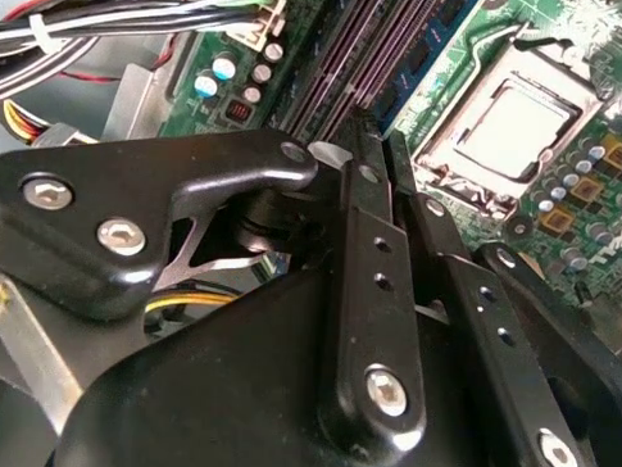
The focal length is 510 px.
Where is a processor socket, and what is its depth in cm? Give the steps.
Position in the image: (520, 116)
Edges: (450, 193), (562, 64)
Span in pixels = sqrt((562 - 450)^2 + (193 - 64)^2) = 171 px
Real span ≈ 6.5 cm
Depth = focal length * real span / span in pixels = 510 * 6.5 / 171 = 19.4 cm
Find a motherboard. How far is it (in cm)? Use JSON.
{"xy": [543, 30], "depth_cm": 17.8}
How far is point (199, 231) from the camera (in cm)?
10.2
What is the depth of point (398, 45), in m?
0.17
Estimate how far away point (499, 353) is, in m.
0.08
